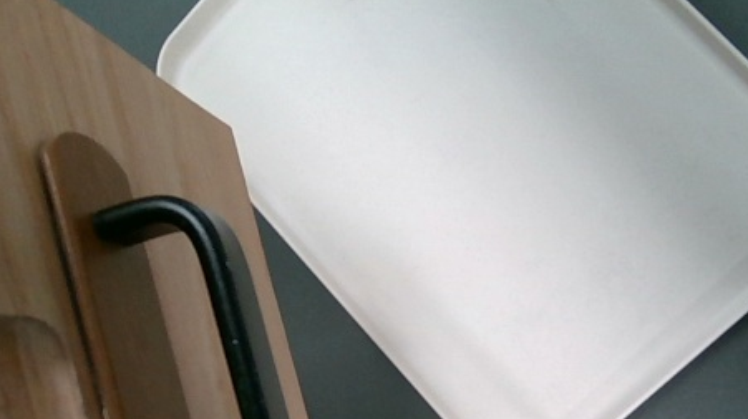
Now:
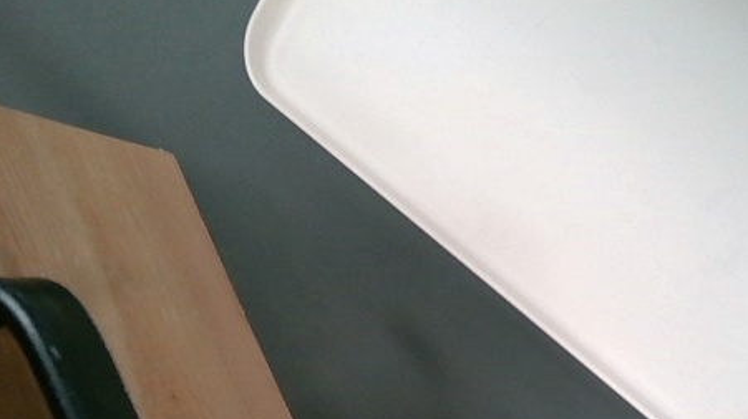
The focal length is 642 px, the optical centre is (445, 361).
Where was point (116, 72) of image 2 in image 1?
hidden
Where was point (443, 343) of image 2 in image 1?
[297, 350]
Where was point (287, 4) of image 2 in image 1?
[203, 32]
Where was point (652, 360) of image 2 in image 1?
[467, 387]
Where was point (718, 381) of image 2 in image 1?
[516, 412]
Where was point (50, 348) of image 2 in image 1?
moved
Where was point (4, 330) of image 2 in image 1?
moved
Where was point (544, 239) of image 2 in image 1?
[394, 275]
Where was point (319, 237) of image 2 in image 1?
hidden
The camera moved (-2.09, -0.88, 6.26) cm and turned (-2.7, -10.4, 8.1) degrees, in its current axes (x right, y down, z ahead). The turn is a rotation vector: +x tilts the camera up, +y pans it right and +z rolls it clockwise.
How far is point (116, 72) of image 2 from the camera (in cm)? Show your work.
Same point in image 1: hidden, so can't triangulate
Depth ≈ 43.3 cm
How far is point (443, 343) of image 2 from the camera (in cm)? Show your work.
Same point in image 1: (297, 350)
Lens distortion: small
With the camera's turn undone = (297, 350) rotated by (2.7, 10.4, -8.1) degrees = (413, 333)
Parallax in x = 413 − 443 = -30 px
Pixels from centre = 413 − 445 = -32 px
Depth = (focal length × move right − pixels from centre × move ahead) ÷ parallax = (642 × (-2.09) − (-32) × 6.26) ÷ (-30) = (-1341.78 − (-200.32)) ÷ (-30) = -1141.46 ÷ (-30) = 38.0 cm
